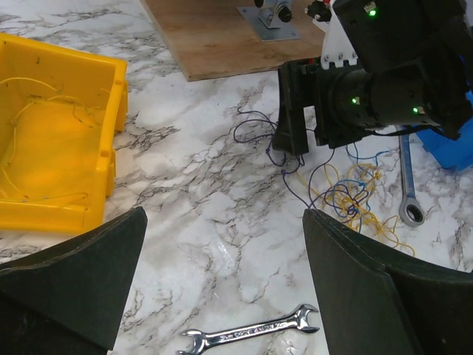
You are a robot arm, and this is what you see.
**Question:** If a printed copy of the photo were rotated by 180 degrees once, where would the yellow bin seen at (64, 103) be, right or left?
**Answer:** Right.

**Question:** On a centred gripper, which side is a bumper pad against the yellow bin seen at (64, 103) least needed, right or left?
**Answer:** Right.

